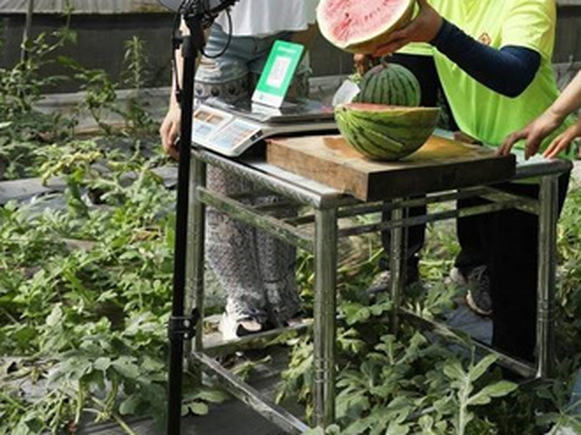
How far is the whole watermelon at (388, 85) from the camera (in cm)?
231.6
